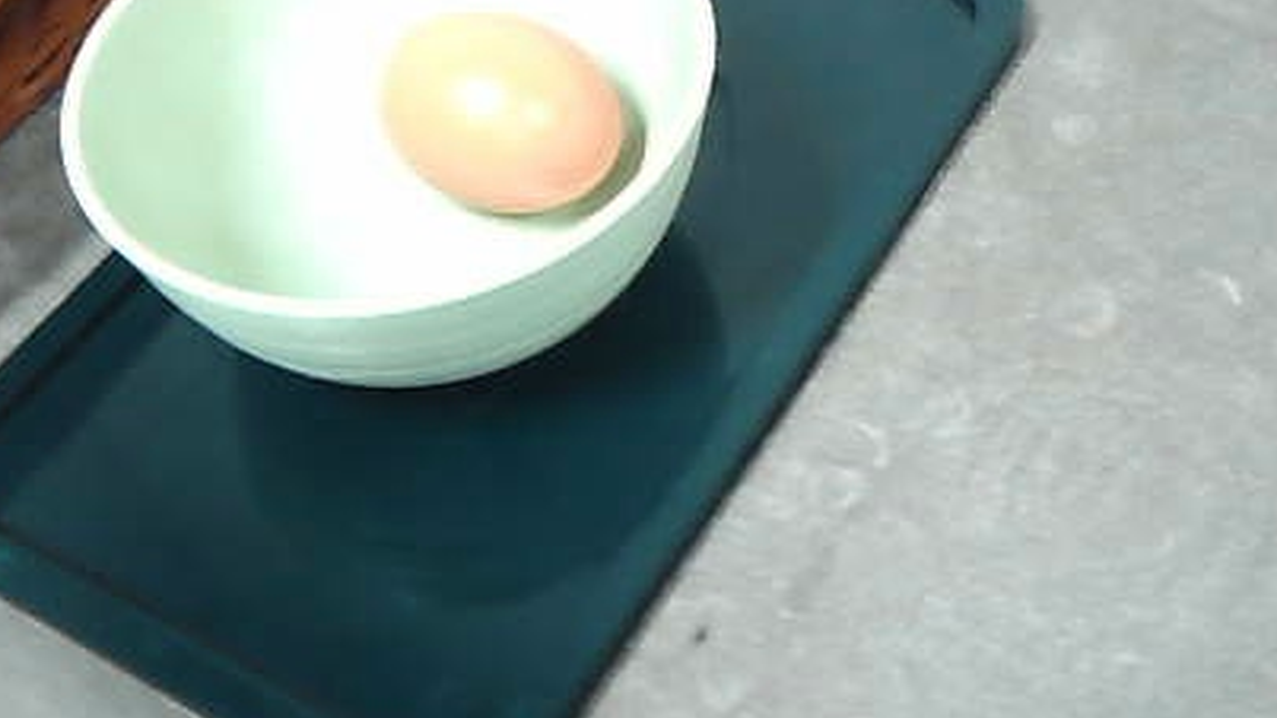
[request] Should a rope on the dark tray at 389,586 be pulled leftwards to centre it in the frame? Format: JSON
[reply] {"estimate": "no"}
[request] Could a hand that only just wraps around the bowl at 227,157 manage to wrap around the pale pinkish-brown egg at 503,115? Format: JSON
[reply] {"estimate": "yes"}
[request] If the pale pinkish-brown egg at 503,115 were set centered on the bowl at 227,157, would some of the bowl at 227,157 still show around it when seen from above? Format: JSON
[reply] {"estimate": "yes"}
